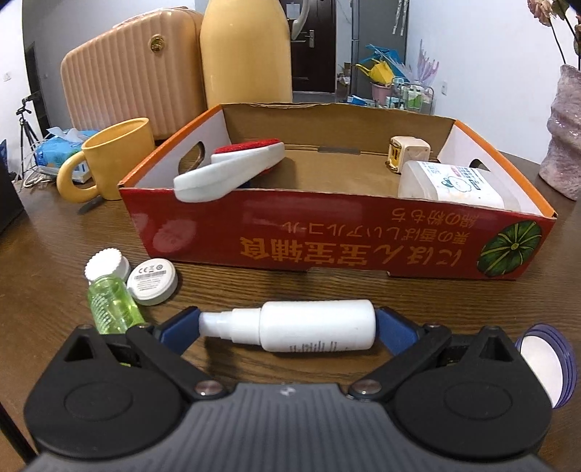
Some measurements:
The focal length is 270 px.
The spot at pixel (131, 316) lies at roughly 0.140 m from the camera.
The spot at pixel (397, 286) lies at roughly 0.184 m from the camera.
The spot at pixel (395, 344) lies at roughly 0.113 m from the camera.
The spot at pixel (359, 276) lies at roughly 0.193 m from the camera.
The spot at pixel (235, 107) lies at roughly 0.330 m from the camera.
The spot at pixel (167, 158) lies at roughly 0.221 m from the camera.
